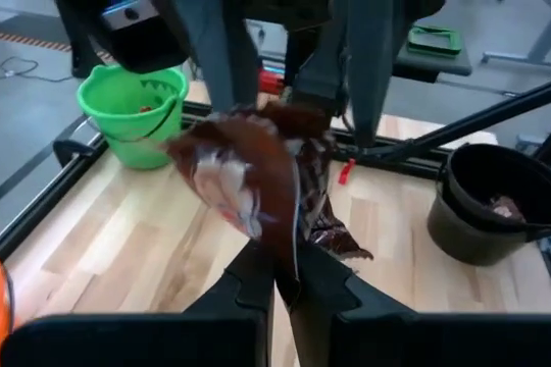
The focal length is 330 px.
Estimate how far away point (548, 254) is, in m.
0.473
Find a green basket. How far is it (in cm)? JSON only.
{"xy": [117, 91], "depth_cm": 57.1}
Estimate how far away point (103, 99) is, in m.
0.548
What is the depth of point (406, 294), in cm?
42.7
